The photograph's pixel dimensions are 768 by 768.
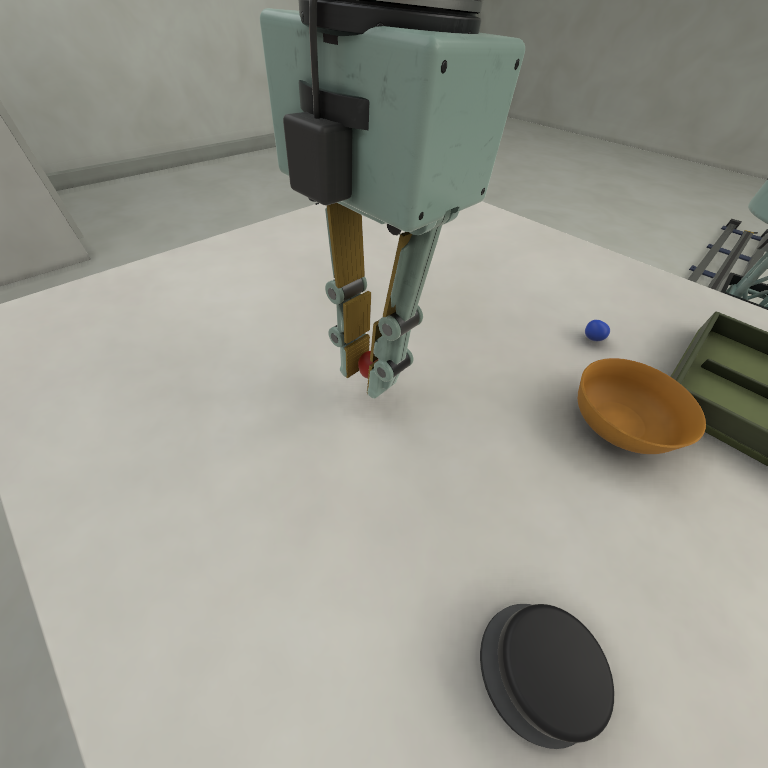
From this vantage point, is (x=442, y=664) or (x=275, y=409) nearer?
(x=442, y=664)

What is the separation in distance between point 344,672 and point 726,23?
5610 mm

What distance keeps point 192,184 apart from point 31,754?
321.0cm

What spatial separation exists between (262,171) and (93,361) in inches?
128.19

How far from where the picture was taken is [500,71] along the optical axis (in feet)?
0.551

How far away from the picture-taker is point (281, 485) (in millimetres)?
322

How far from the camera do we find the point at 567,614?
0.754 ft

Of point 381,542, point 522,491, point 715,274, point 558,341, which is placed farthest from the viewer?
point 715,274

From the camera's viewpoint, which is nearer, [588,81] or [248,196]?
[248,196]

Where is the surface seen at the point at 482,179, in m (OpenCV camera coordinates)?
(0.059, -0.123, 0.209)

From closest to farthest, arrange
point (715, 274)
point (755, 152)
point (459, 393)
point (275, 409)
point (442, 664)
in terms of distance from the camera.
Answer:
point (442, 664) → point (275, 409) → point (459, 393) → point (715, 274) → point (755, 152)

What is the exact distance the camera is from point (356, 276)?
305 mm

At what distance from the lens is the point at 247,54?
3.011 meters

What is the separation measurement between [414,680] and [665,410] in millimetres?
362

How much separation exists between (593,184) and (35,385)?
4.063 m

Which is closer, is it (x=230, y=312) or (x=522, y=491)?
(x=522, y=491)

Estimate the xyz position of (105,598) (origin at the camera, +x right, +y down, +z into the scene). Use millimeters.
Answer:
(-206, 159, 257)

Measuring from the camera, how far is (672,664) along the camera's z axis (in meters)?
0.247

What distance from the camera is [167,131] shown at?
291.5 cm

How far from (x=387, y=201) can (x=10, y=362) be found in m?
0.497

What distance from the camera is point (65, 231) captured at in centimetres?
183.2

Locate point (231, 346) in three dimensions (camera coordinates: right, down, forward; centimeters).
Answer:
(-19.3, -4.8, 44.1)

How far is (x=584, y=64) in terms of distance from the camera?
402.6 cm
